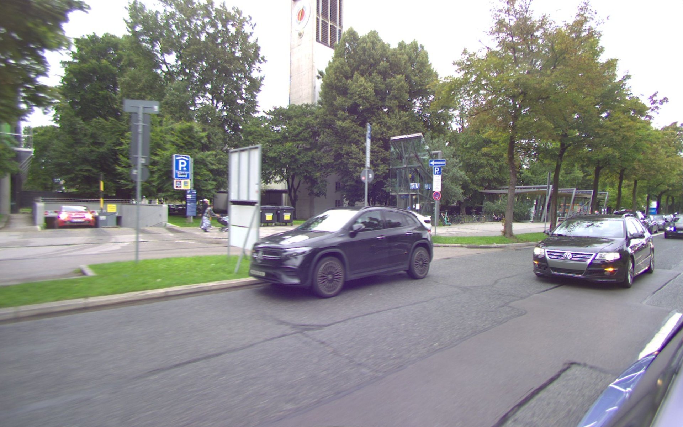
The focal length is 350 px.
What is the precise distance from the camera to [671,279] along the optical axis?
25.5 feet

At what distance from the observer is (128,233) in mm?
16407

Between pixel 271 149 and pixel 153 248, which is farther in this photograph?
pixel 271 149

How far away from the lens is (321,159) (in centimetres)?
3554

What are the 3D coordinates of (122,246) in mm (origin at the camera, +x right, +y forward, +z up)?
(-8089, 13348, -1340)

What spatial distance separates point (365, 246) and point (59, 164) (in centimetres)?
4369

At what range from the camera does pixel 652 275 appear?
832cm

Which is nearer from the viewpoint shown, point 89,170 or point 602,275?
point 602,275

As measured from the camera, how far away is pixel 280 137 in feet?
116

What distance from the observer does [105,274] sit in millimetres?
7055

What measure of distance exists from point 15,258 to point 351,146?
2551 cm

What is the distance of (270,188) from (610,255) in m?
46.2

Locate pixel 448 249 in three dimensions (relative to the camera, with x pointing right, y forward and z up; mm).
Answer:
(4409, 13921, -1519)

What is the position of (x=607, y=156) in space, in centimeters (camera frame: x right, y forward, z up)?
(1911, 2496, 361)

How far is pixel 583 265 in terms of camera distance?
23.4 ft

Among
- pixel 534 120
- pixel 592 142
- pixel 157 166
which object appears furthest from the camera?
pixel 157 166

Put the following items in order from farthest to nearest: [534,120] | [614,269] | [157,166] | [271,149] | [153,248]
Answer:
[271,149], [157,166], [534,120], [153,248], [614,269]

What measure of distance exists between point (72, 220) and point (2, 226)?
2.72m

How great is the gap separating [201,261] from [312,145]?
103 ft

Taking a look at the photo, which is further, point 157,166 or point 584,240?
point 157,166

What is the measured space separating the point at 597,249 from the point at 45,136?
189ft

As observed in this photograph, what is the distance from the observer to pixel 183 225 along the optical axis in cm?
2124

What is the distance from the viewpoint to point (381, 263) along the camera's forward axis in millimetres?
7115
